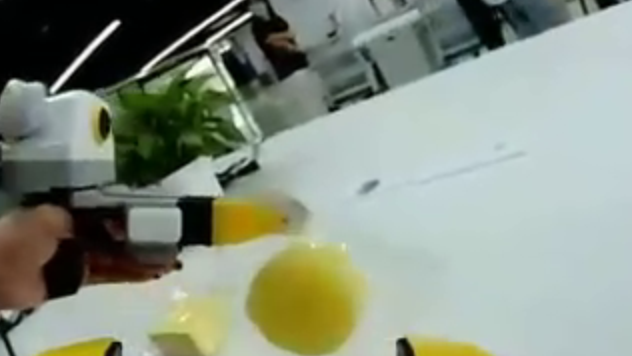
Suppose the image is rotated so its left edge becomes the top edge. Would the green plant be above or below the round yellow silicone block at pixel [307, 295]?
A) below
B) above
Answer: B) above
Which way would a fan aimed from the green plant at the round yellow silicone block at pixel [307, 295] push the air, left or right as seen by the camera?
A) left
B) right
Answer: B) right
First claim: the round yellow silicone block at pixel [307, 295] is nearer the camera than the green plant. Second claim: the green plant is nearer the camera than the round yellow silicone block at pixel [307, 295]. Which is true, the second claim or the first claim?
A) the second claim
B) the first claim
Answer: B) the first claim
